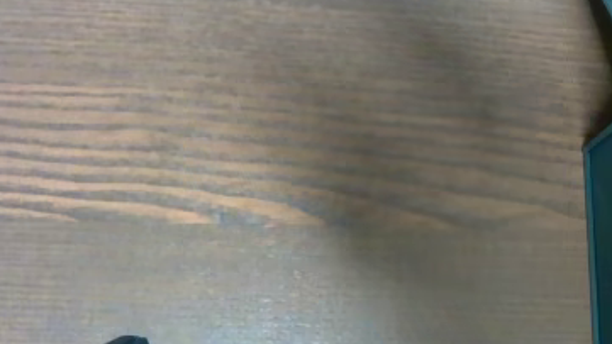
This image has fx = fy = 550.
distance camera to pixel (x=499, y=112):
33 cm
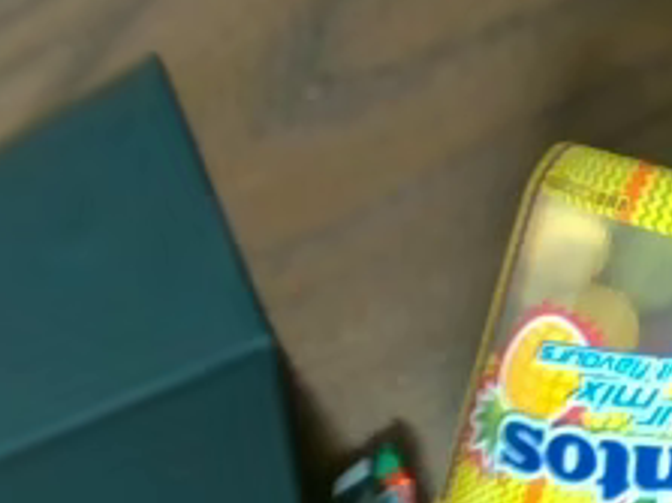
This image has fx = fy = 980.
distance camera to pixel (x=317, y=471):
24 cm
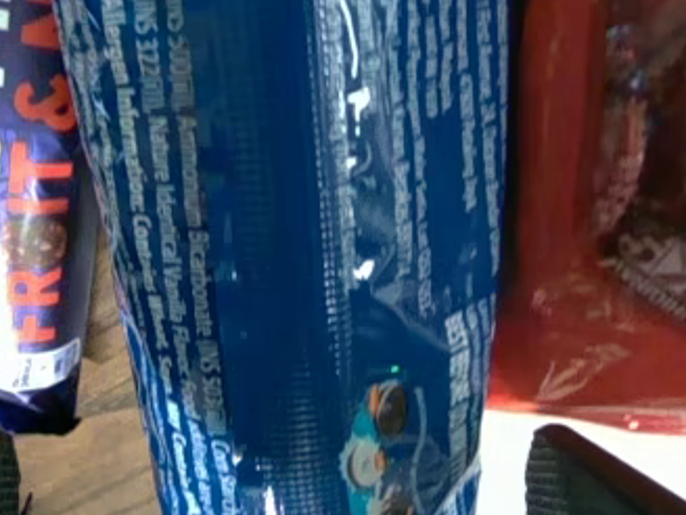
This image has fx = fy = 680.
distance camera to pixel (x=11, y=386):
11 cm
